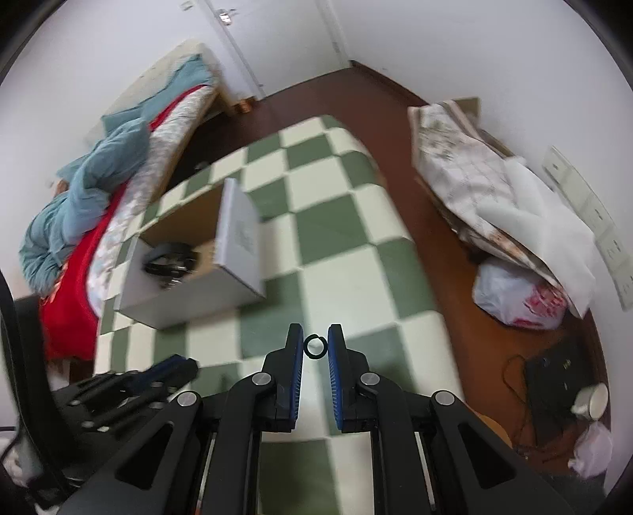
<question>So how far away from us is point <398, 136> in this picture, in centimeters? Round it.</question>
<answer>~100cm.</answer>
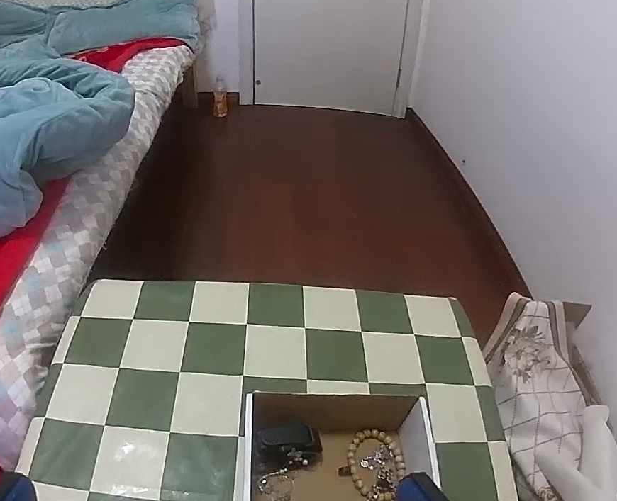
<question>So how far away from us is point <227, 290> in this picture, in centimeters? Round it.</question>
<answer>~61cm.</answer>
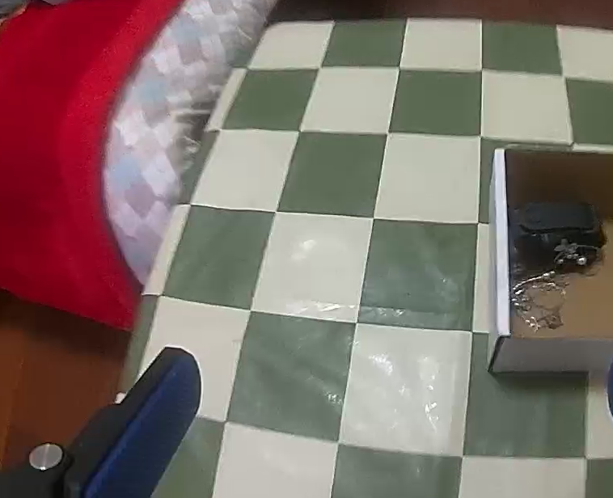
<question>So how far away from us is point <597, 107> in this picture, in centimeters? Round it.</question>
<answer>~36cm.</answer>
